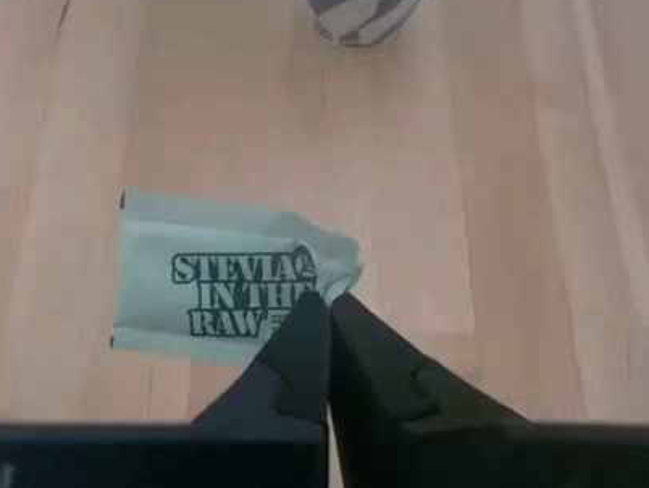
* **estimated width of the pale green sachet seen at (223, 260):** 4 cm
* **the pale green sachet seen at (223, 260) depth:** 11 cm
